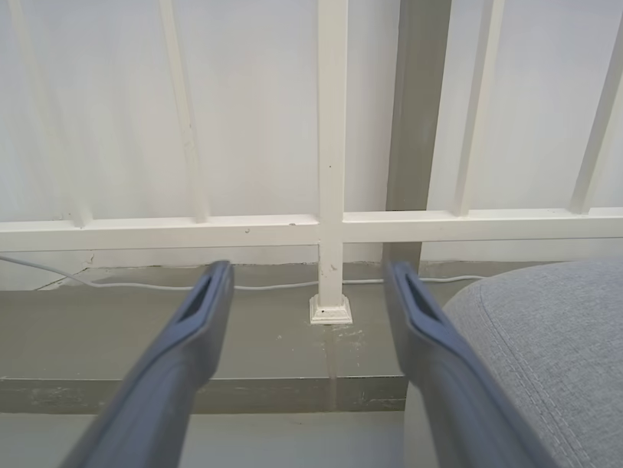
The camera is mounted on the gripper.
Question: What's the z-distance of the white railing located at x=324, y=227 from the camera? Round it.
Answer: By my estimate, the white railing located at x=324, y=227 is 59 centimeters from the camera.

Question: Okay, the spot at pixel x=136, y=231 versus the spot at pixel x=299, y=86: which one's closer to the camera?
Answer: Out of the spot at pixel x=136, y=231 and the spot at pixel x=299, y=86, closest to the camera is the spot at pixel x=136, y=231.

Question: what is distance of the spot at pixel x=172, y=296 to the camera
Round it.
Answer: The spot at pixel x=172, y=296 has a depth from the camera of 74 centimeters.

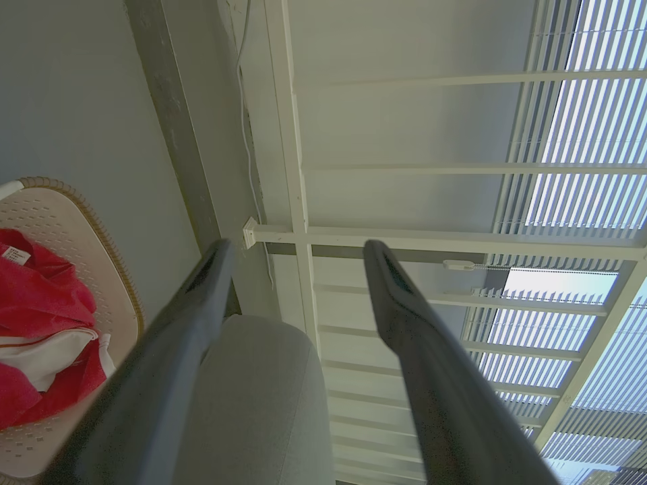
Question: What's the z-distance of the spot at pixel x=385, y=95 from the camera? Round it.
Answer: By my estimate, the spot at pixel x=385, y=95 is 92 centimeters from the camera.

Question: Okay, the basket located at x=77, y=221 versus the spot at pixel x=619, y=359: which one's closer to the camera?
Answer: Out of the basket located at x=77, y=221 and the spot at pixel x=619, y=359, closest to the camera is the basket located at x=77, y=221.

Question: what is distance of the seat located at x=259, y=397 to the camera
Round it.
Answer: The seat located at x=259, y=397 has a depth from the camera of 62 centimeters.

